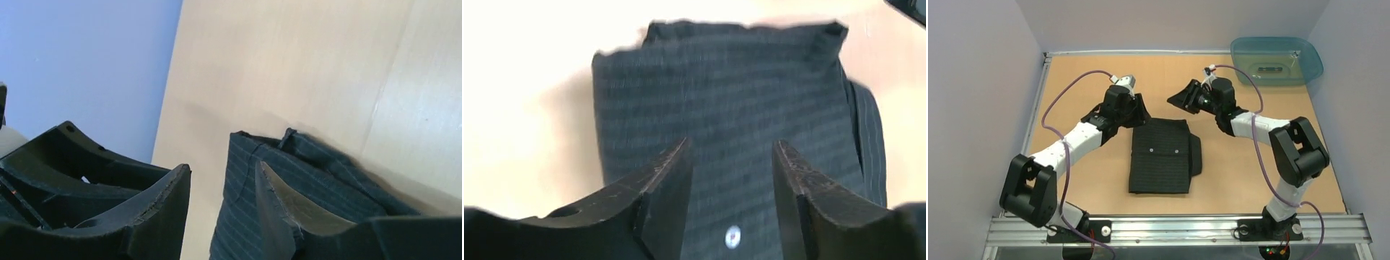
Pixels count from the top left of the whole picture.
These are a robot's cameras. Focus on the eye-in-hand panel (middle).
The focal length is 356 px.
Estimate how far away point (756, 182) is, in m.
0.257
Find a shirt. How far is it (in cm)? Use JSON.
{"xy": [725, 85], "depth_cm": 24.1}
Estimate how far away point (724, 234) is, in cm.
24.2
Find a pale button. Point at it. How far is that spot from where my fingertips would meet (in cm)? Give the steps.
Where the fingertips would meet: at (724, 144), depth ≈ 14.9 cm
Pale button: at (733, 237), depth ≈ 24.6 cm
Forward = object depth - fingertip depth = 24.6 - 14.9 = 9.7 cm
Right of the fingertips ≈ 0.2 cm
Down from the fingertips ≈ 7.5 cm
Straight-line distance = √(forward² + right² + down²) = √(9.7² + 0.2² + 7.5²) = 12.3 cm
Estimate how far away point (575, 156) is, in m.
0.232
